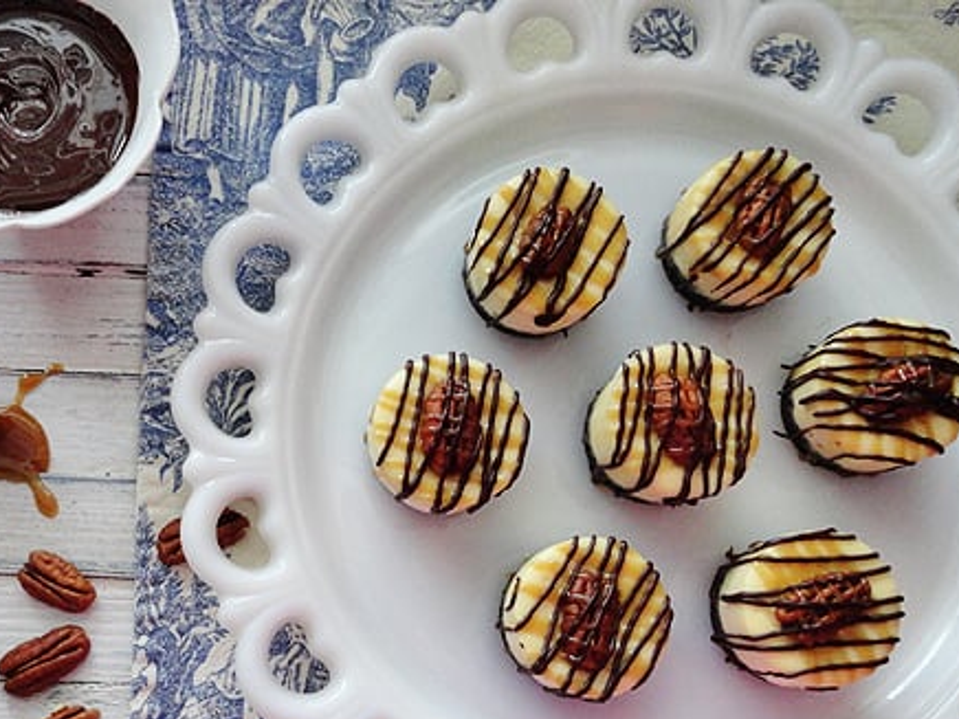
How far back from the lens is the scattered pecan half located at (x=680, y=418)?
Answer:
65.0 centimetres
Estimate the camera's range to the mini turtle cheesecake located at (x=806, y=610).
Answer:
64.0 centimetres
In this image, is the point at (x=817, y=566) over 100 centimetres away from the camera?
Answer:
no
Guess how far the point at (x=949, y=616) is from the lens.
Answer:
66.9 centimetres
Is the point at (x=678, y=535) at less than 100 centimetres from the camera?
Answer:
yes
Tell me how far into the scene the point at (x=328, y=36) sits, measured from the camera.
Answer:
71.2 centimetres
